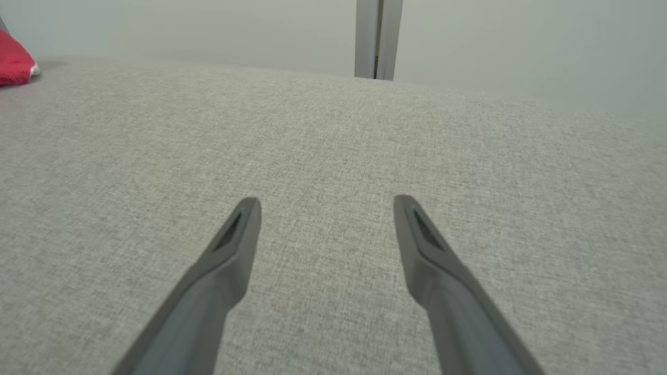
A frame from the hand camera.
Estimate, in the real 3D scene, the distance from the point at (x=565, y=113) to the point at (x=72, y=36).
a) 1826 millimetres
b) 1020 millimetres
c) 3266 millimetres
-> b) 1020 millimetres
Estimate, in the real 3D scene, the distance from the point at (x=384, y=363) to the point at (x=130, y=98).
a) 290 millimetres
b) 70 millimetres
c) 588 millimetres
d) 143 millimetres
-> a) 290 millimetres
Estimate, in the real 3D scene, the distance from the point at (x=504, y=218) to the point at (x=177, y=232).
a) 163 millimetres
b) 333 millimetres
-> a) 163 millimetres
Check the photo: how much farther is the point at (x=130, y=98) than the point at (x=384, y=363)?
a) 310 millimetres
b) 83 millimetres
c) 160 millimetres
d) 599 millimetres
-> c) 160 millimetres
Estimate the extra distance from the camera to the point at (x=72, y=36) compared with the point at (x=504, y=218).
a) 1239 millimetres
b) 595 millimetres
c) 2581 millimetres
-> b) 595 millimetres
